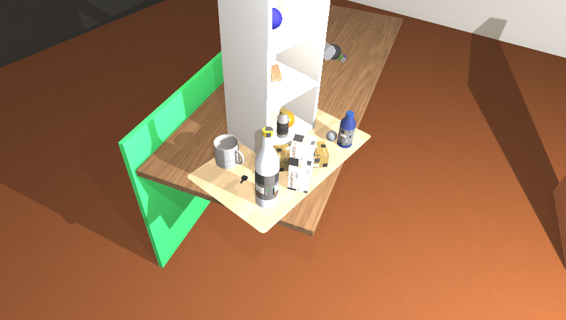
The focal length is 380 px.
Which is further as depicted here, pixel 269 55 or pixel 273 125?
pixel 273 125

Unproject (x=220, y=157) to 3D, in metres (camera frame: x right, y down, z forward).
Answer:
(-0.221, -0.008, 1.361)

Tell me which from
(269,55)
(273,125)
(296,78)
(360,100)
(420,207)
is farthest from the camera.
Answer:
(420,207)

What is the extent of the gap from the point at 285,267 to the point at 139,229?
30.28 inches

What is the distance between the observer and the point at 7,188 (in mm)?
2124

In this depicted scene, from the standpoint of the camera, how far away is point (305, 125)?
157.4cm

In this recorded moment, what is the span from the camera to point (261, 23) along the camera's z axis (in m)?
1.094

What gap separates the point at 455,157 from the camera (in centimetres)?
246.4

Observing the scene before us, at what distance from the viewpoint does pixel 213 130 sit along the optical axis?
1.552 meters

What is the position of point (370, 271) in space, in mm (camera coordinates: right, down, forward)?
(415, 533, 1835)

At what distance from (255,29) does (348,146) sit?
0.600 m

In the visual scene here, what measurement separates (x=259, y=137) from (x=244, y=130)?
84 mm

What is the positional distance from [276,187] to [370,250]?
91.2cm

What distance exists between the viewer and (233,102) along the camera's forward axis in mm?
1396

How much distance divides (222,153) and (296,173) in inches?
10.72

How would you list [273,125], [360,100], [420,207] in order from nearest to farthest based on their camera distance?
1. [273,125]
2. [360,100]
3. [420,207]

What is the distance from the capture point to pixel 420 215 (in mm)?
2102

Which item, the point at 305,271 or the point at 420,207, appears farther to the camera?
the point at 420,207

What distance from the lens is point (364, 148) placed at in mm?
2490

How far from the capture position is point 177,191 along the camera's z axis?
5.658 feet

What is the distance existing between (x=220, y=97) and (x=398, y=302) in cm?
121.8

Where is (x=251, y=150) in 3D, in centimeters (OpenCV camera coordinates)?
(-11.9, -3.7, 147.2)
